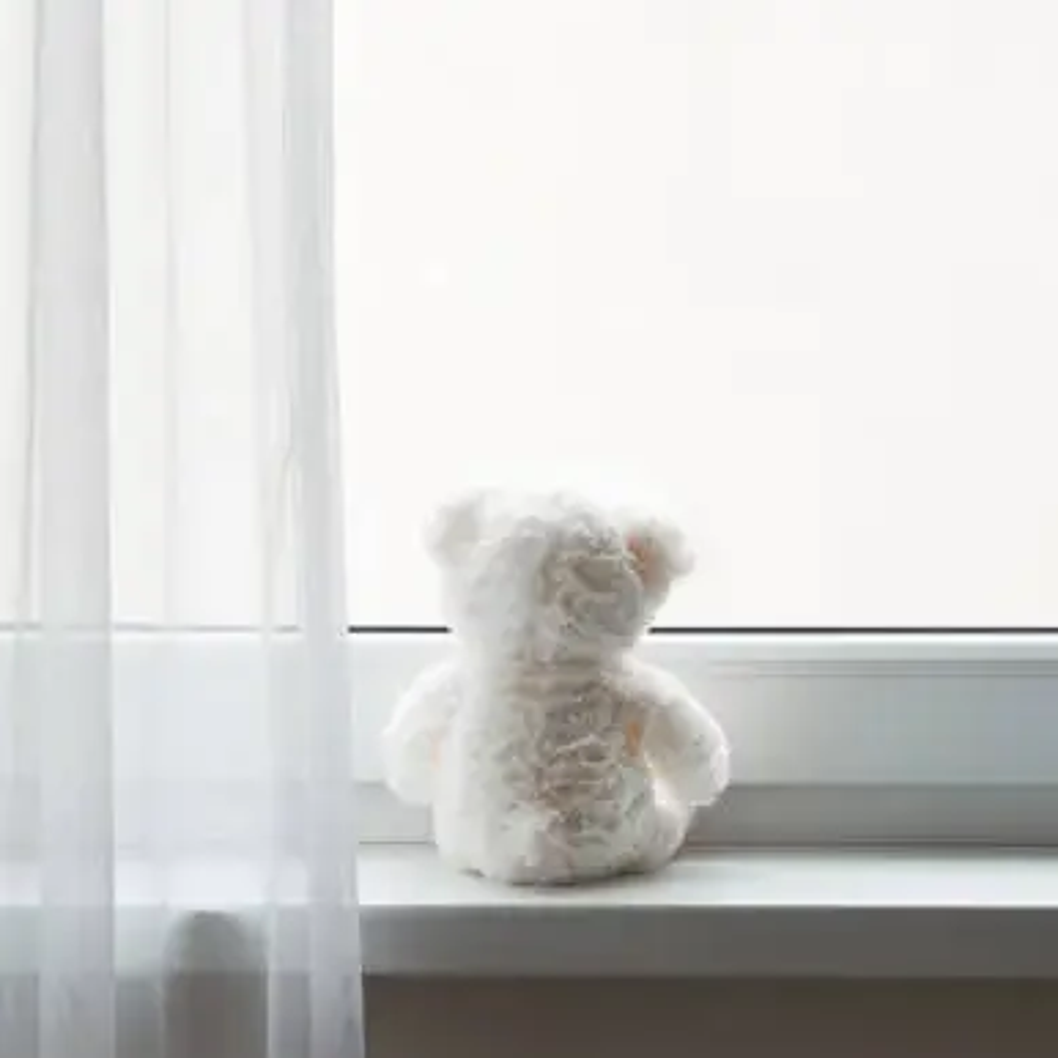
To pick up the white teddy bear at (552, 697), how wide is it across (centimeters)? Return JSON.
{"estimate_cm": 24}
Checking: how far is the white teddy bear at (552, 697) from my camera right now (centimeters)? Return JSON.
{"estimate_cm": 209}
